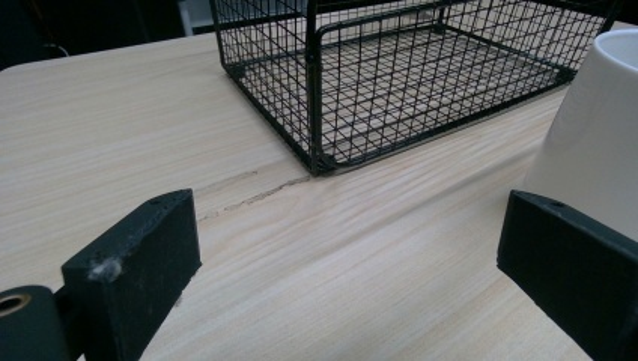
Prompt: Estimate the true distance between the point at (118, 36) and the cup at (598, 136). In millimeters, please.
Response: 1795 millimeters

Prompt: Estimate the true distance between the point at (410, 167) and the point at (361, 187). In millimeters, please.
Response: 42 millimeters

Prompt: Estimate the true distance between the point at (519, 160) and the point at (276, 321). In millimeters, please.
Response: 209 millimeters

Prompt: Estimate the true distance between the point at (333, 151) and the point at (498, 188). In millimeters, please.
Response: 115 millimeters

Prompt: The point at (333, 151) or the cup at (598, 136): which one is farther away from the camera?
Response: the point at (333, 151)

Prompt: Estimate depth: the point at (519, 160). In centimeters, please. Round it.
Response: 24 centimeters

